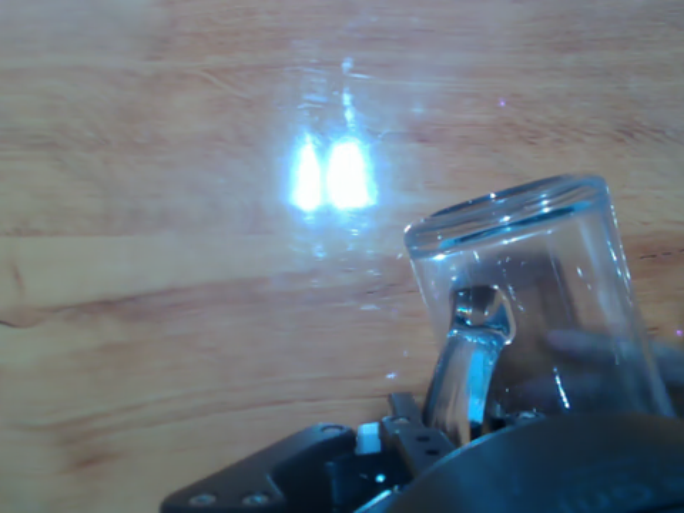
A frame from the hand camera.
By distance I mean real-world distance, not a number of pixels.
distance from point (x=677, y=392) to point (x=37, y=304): 15 inches.
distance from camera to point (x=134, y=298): 15 inches.
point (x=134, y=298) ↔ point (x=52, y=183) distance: 3 inches.
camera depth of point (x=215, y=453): 15 inches.
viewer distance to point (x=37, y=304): 16 inches.
